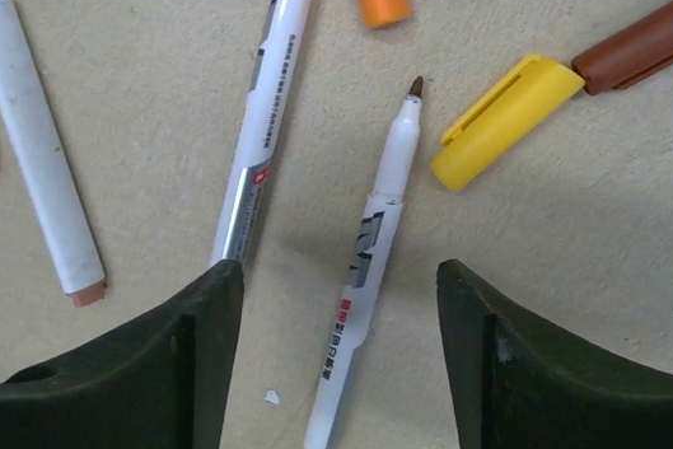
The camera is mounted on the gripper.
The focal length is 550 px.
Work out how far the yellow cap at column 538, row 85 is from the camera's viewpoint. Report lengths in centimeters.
13.3 centimeters
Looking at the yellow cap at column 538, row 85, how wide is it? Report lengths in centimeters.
1.4 centimeters
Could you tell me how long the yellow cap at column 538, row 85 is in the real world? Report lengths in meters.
0.040 meters
